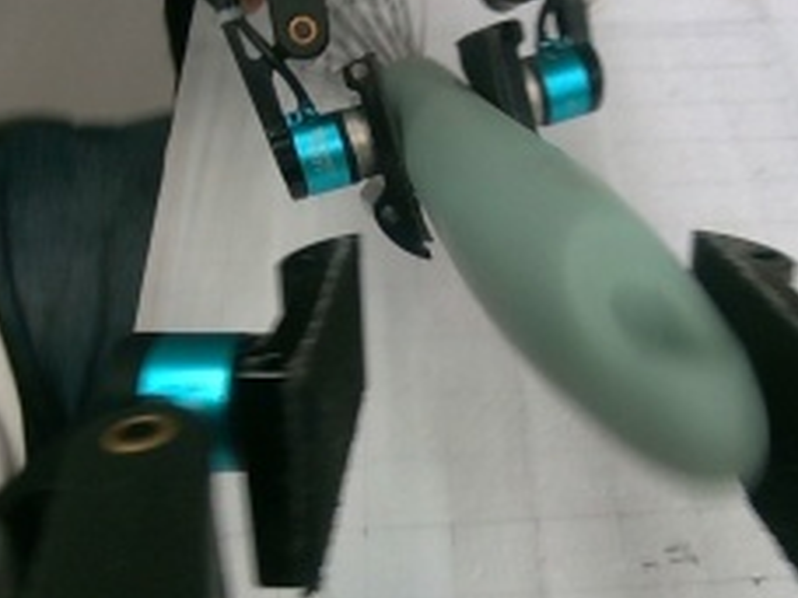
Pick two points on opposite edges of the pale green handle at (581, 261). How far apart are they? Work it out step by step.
Physical span: about 2.0 cm
Edge pixels: (507, 335), (631, 212)
Span in the image = sqrt((631 - 507)^2 + (335 - 212)^2) = 175 px
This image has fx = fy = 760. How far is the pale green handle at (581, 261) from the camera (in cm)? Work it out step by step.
Distance from the camera = focal length * physical span / span in the image = 760 * 2.0 / 175 = 8.7 cm
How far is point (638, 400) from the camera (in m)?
0.077
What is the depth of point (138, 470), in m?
0.063
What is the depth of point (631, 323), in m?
0.079
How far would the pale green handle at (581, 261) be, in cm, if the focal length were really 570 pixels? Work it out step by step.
Distance from the camera = focal length * physical span / span in the image = 570 * 2.0 / 175 = 6.5 cm
